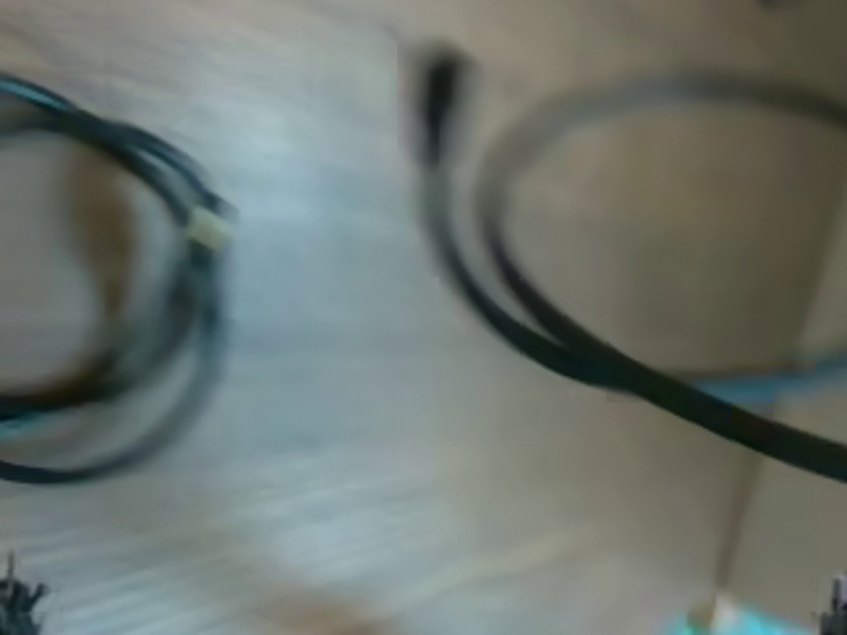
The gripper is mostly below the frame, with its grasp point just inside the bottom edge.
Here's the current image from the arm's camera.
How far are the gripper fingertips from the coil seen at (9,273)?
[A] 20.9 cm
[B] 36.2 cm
A
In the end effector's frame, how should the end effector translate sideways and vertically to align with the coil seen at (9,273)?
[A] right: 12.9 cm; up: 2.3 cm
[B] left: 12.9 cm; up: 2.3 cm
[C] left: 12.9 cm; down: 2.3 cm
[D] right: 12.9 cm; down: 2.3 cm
C
